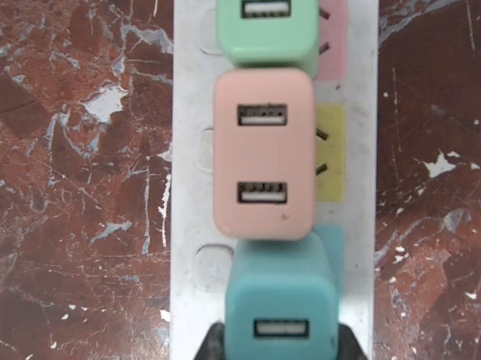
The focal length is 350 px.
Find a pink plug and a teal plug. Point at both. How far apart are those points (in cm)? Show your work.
Pink plug: at (264, 153), depth ≈ 8.7 cm
Teal plug: at (278, 289), depth ≈ 8.0 cm
Difference across the image ≈ 2.9 cm
Depth difference = 8.7 - 8.0 = 0.7 cm
Straight-line distance = sqrt(difference across the image^2 + depth difference^2) = sqrt(2.9^2 + 0.7^2) = 3.0 cm
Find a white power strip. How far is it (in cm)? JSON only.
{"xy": [190, 94], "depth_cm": 13.6}
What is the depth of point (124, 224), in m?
0.171
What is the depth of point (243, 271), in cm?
8.4
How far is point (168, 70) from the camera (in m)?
0.168
